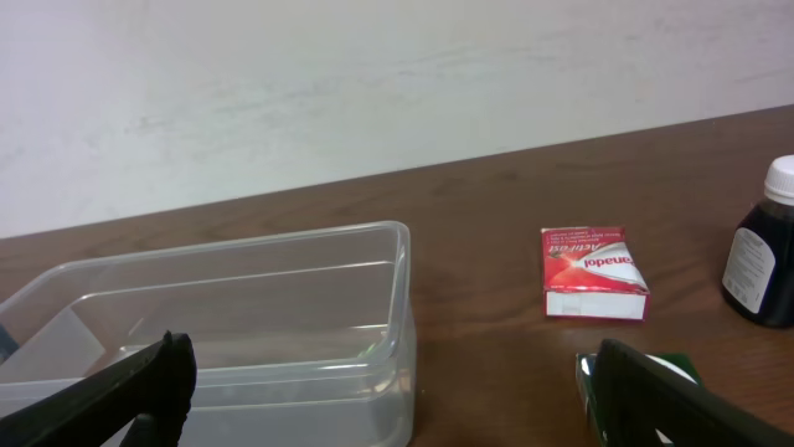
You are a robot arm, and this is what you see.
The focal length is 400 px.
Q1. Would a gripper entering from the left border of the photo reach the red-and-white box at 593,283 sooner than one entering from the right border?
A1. No.

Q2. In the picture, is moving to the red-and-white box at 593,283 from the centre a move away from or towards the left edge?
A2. Away from.

